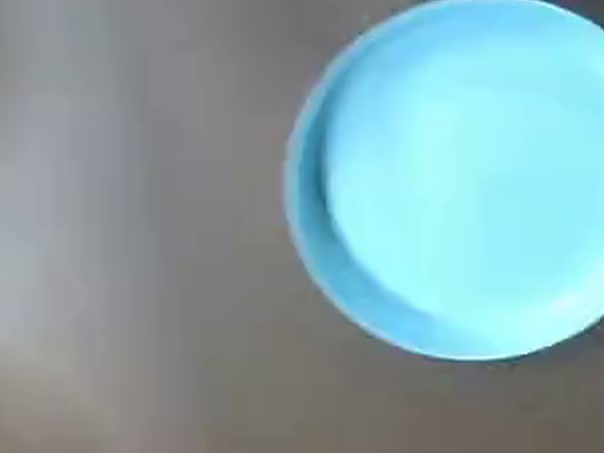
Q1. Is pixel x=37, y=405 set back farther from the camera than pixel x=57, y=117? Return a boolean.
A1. true

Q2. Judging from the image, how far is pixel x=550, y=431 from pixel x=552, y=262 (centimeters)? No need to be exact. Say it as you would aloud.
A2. eleven centimetres

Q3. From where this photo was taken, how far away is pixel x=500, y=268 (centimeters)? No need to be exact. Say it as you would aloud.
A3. forty centimetres

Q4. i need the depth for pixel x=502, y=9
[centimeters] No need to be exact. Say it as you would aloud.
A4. thirty-five centimetres

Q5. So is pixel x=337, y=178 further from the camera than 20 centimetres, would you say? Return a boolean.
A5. true

